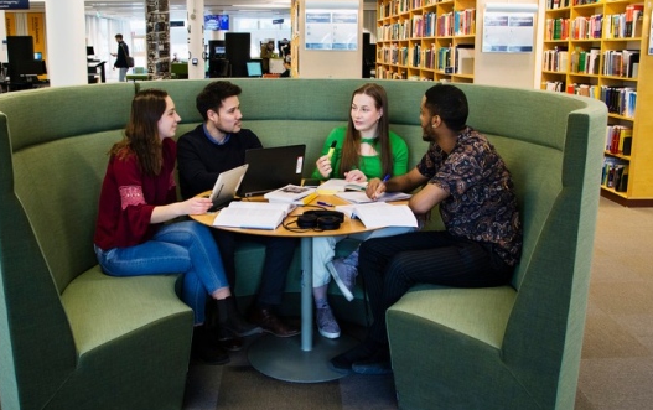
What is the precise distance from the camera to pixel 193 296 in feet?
9.79

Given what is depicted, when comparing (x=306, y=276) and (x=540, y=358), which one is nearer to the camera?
(x=540, y=358)

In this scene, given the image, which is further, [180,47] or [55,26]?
[180,47]

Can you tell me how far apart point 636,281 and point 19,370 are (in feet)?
11.9

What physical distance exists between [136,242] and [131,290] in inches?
9.5

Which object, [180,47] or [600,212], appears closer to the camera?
[600,212]

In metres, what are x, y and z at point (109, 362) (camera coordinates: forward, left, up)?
(2.34, 0.76, -0.55)

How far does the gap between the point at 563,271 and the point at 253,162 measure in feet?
4.84

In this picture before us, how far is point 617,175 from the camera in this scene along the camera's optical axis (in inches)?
260

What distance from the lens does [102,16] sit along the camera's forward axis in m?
27.0

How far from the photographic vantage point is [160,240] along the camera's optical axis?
2944 mm

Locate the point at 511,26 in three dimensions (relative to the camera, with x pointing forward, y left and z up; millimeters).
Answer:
(6247, -1719, 1665)

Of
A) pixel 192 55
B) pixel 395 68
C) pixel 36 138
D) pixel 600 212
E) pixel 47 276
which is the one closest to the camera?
pixel 47 276

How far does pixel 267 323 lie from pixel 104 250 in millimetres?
890

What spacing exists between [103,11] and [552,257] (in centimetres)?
2499

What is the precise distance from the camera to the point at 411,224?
263 centimetres

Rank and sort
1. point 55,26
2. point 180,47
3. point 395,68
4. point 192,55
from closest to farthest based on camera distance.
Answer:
point 55,26 → point 395,68 → point 192,55 → point 180,47

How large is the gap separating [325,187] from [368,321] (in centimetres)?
73

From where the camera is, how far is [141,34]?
3198cm

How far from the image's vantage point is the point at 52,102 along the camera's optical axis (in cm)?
290

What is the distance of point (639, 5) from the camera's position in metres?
6.28

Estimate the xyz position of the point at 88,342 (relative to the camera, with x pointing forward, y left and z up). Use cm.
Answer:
(232, 83, -48)

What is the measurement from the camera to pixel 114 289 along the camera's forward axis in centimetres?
272
